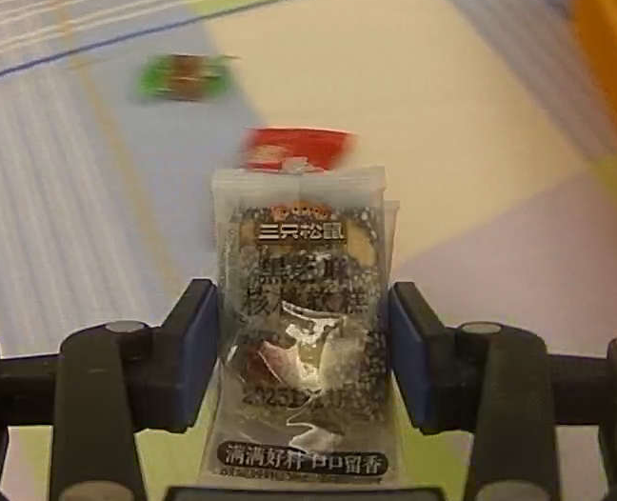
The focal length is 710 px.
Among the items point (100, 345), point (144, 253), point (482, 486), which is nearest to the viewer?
point (482, 486)

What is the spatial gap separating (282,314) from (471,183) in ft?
0.685

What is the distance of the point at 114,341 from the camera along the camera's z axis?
0.107 metres

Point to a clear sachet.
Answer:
(301, 284)

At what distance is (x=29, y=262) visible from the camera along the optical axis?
11.27 inches

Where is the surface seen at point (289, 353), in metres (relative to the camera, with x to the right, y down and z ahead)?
(-0.004, 0.022, 0.150)

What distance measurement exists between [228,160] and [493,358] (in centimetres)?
24.2

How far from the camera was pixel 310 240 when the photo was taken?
0.520 ft

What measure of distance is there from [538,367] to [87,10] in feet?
1.129

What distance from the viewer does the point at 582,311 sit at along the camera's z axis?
0.307 metres

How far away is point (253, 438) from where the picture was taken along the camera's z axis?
146mm

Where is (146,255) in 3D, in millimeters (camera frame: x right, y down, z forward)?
(-68, 3, 296)

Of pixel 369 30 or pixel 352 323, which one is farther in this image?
pixel 369 30

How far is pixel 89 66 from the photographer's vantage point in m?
0.346

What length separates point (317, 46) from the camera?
14.71 inches

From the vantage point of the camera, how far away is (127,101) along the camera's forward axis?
0.336 metres

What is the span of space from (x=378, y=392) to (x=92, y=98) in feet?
0.805

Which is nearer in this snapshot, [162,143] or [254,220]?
[254,220]
